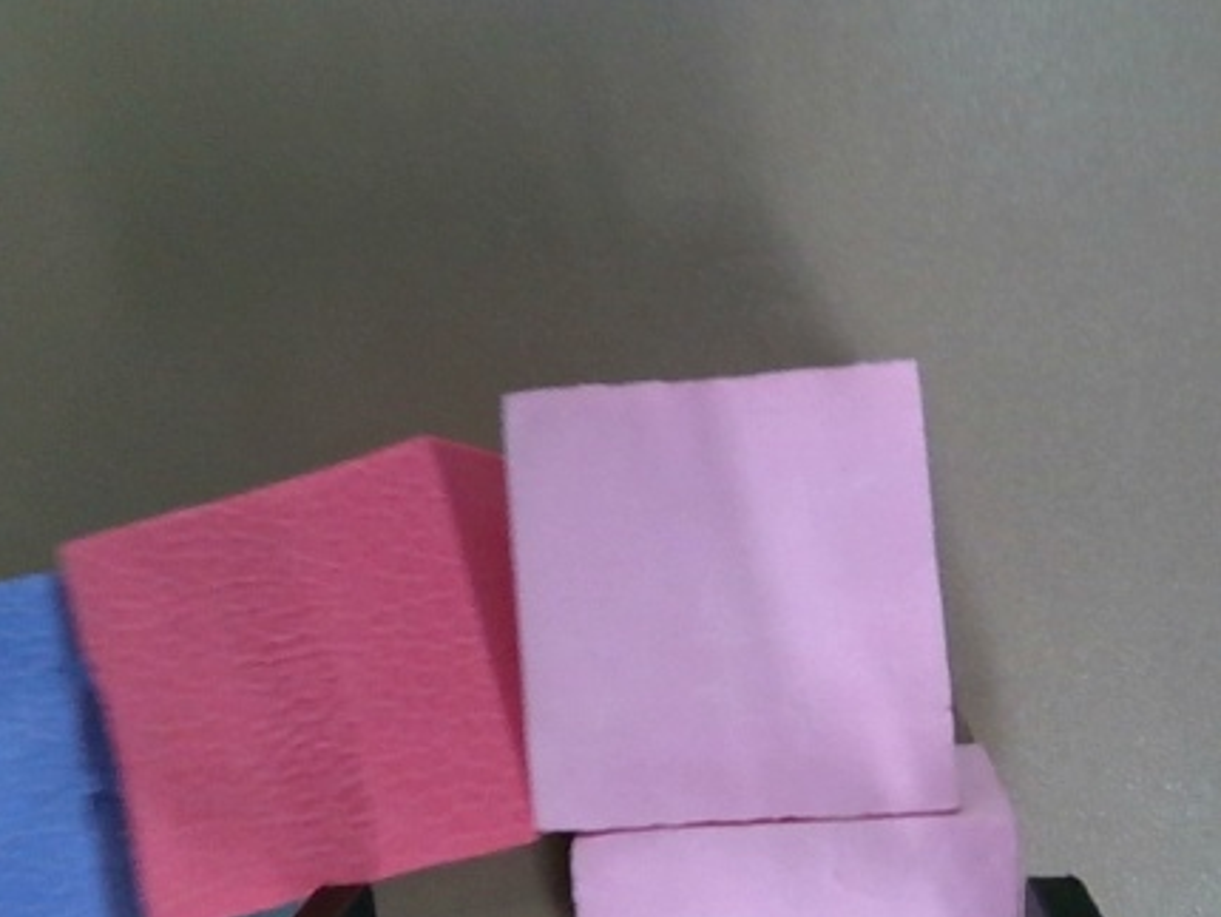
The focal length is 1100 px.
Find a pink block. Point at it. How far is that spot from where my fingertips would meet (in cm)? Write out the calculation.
Where the fingertips would meet: at (703, 898), depth ~ 16.4 cm
Pink block: at (299, 643), depth ~ 15.6 cm
Forward = object depth - fingertip depth = 15.6 - 16.4 = -0.8 cm
Right of the fingertips ~ -5.7 cm
Down from the fingertips ~ -3.9 cm
Straight-line distance = sqrt(forward**2 + right**2 + down**2) = sqrt((-0.8)**2 + (-5.7)**2 + (-3.9)**2) = 7.0 cm
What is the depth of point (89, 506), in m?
0.22
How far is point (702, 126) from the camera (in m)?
0.22
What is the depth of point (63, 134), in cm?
22.9
